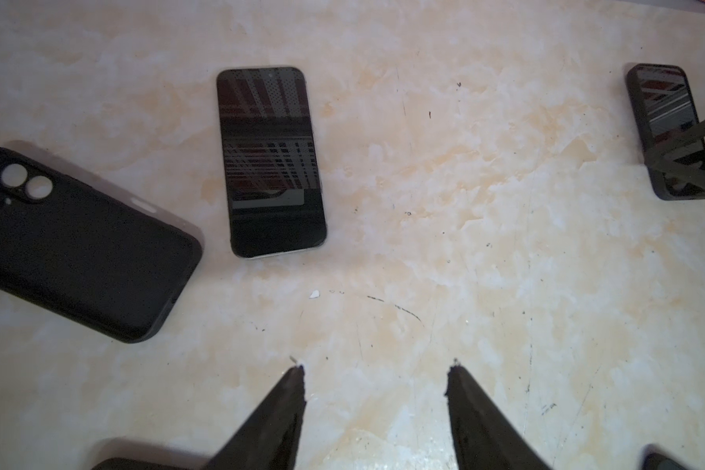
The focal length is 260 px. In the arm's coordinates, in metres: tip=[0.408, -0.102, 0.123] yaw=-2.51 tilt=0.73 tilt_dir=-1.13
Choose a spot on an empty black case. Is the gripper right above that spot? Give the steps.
Empty black case: pixel (88, 243)
Spot straight below the gripper: (348, 341)
Gap right in the picture ≈ -0.180 m
Gap up in the picture ≈ 0.065 m
Picture right, in the arm's axes = (cos(yaw), sin(yaw)) = (cos(-2.51), sin(-2.51)) = (-0.807, -0.590)
Picture up, in the arm's axes = (-sin(yaw), cos(yaw)) = (0.590, -0.807)
Move = gap right × picture right + gap up × picture up = -0.180 × (-0.807, -0.590) + 0.065 × (0.590, -0.807) = (0.184, 0.054) m
Goal = tip + move = (0.408, -0.102) + (0.184, 0.054) = (0.592, -0.048) m
Distance to move = √(0.184² + 0.054²) = 0.192 m
Lined up (within 0.02 m)? 0.192 ≥ 0.02, so no
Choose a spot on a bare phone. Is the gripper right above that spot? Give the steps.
Bare phone: pixel (271, 163)
Spot straight below the gripper: (348, 341)
Gap right in the picture ≈ -0.064 m
Gap up in the picture ≈ 0.127 m
Picture right, in the arm's axes = (cos(yaw), sin(yaw)) = (cos(-2.51), sin(-2.51)) = (-0.807, -0.590)
Picture up, in the arm's axes = (-sin(yaw), cos(yaw)) = (0.590, -0.807)
Move = gap right × picture right + gap up × picture up = -0.064 × (-0.807, -0.590) + 0.127 × (0.590, -0.807) = (0.127, -0.065) m
Goal = tip + move = (0.408, -0.102) + (0.127, -0.065) = (0.535, -0.167) m
Distance to move = √(0.127² + (-0.065)²) = 0.143 m
Lined up (within 0.02 m)? 0.143 ≥ 0.02, so no
